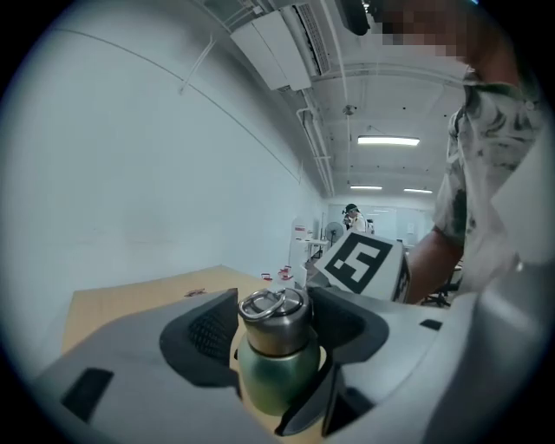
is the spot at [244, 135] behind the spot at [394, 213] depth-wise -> no
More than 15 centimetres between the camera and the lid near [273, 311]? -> no
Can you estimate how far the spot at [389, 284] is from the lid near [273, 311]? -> ~8.8 centimetres
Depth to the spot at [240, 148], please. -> ~118.4 centimetres
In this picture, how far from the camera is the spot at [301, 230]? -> ~255.9 centimetres
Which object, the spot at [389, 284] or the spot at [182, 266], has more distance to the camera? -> the spot at [182, 266]
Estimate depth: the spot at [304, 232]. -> ~253.4 centimetres
